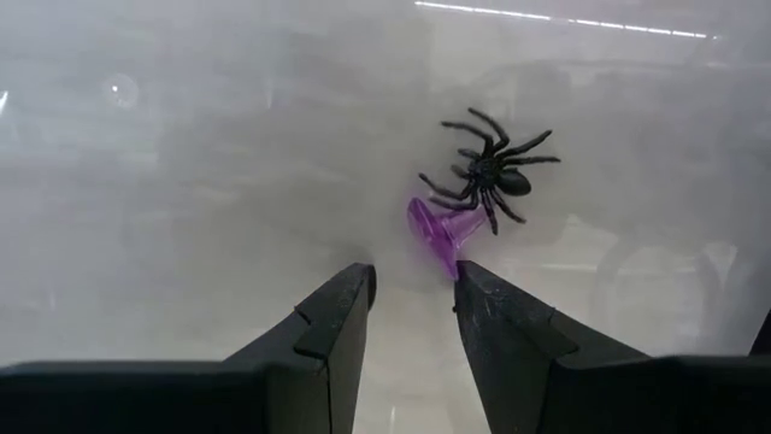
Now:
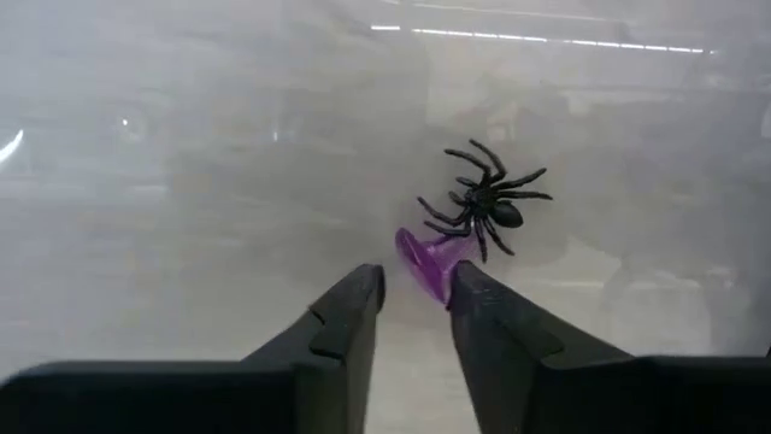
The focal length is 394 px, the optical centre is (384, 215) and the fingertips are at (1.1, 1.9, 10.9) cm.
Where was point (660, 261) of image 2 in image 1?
[660, 237]
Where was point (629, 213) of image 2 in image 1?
[631, 188]
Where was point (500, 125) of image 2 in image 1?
[501, 100]
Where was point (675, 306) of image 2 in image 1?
[672, 283]
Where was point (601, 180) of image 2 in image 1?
[605, 152]
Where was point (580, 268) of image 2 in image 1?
[579, 242]
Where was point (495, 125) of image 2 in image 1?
[496, 99]
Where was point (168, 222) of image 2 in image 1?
[159, 194]
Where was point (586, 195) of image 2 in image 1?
[589, 167]
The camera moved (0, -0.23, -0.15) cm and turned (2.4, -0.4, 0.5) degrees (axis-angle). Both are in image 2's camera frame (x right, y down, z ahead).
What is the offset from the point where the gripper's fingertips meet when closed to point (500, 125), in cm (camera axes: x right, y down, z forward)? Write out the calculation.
Same point in image 1: (501, 100)
Lens distortion: small, but there's too little parallax to triangulate reliably
Depth ≈ 9.2 cm
Right of the camera = (x - centre x) · depth / focal length = (500 - 384) · 9.2 / 394 = 2.7 cm
Down from the camera = (y - centre y) · depth / focal length = (125 - 215) · 9.2 / 394 = -2.1 cm
Offset = (right, down, depth) - fingertips = (2.7, -2.1, 9.2) - (1.1, 1.9, 10.9) = (1.6, -4.0, -1.7) cm
Between the fingers? no
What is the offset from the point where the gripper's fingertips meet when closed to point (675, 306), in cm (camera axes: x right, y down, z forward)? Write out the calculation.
Same point in image 1: (672, 283)
Lens distortion: small
Without the rotation = (672, 283) rotated by (-2.4, 0.4, -0.5) degrees = (679, 298)
Parallax in y = 298 - 306 = -8 px, too small to triangulate
Depth ≈ 11.1 cm
Right of the camera = (x - centre x) · depth / focal length = (675 - 384) · 11.1 / 394 = 8.2 cm
Down from the camera = (y - centre y) · depth / focal length = (306 - 215) · 11.1 / 394 = 2.6 cm
Offset = (right, down, depth) - fingertips = (8.2, 2.6, 11.1) - (1.1, 1.9, 10.9) = (7.1, 0.7, 0.2) cm
Between the fingers? no
